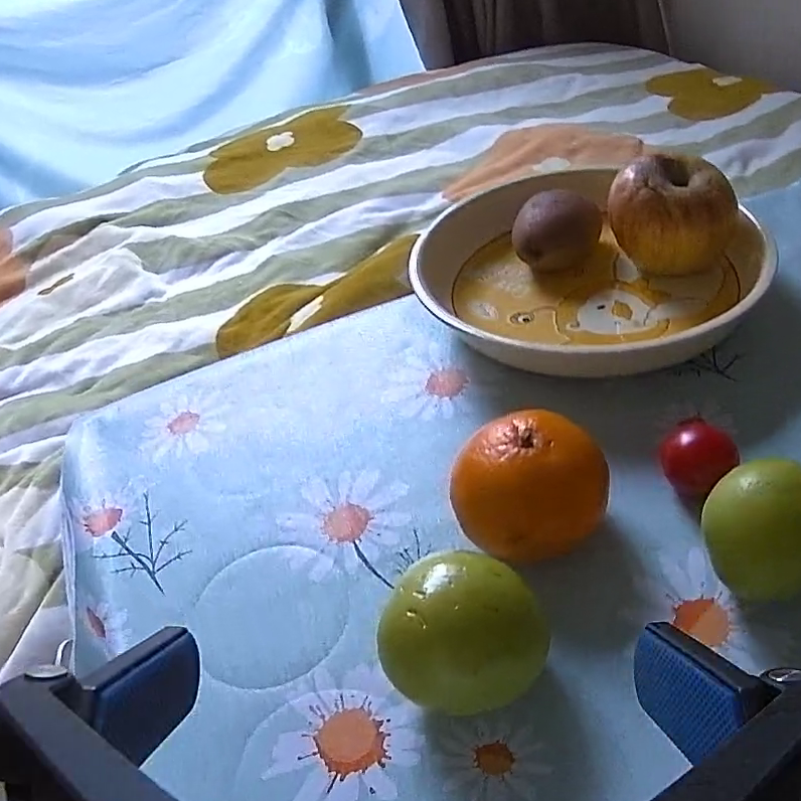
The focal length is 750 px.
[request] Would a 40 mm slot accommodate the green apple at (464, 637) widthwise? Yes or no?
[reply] No
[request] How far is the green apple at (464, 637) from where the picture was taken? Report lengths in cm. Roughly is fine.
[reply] Maybe 23 cm.
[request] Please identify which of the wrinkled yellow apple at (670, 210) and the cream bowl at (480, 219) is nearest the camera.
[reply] Going with the wrinkled yellow apple.
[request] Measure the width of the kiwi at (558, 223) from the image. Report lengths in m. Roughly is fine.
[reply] 0.05 m wide.
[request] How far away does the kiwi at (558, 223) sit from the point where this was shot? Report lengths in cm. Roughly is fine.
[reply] It's roughly 40 cm from the lens.
